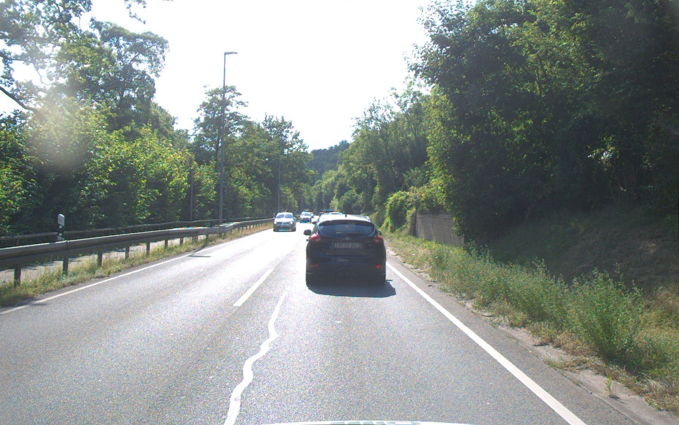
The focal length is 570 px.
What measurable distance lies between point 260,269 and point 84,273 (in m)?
4.38

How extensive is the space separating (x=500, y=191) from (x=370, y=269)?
287 inches

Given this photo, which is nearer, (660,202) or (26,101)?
(660,202)

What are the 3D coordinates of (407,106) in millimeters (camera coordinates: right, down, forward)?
(6370, -9924, 58295)

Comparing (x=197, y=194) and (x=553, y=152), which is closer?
(x=553, y=152)

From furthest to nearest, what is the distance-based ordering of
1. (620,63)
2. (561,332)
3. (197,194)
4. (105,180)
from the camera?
1. (197,194)
2. (105,180)
3. (620,63)
4. (561,332)

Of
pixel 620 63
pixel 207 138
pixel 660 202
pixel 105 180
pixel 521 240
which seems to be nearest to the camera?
pixel 620 63

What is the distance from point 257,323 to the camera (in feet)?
25.5

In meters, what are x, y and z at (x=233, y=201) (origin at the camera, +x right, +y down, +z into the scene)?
(-10.14, -0.64, 52.12)

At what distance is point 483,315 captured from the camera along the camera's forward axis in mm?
8943

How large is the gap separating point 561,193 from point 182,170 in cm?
2631

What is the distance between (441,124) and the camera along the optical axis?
18825mm

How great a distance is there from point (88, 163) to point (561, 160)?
1590 centimetres

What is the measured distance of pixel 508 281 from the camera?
8776 mm

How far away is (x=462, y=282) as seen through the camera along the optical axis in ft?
39.8

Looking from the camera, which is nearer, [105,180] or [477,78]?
[477,78]

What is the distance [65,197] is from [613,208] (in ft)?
56.0

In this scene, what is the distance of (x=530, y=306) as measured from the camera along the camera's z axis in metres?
8.58

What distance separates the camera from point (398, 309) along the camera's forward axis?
9.23 meters

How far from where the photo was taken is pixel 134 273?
1394 cm

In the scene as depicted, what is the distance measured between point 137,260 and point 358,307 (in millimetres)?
9067

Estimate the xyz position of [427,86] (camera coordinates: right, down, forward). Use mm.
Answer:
(2617, -3697, 18169)

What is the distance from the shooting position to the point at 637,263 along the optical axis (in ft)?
31.7
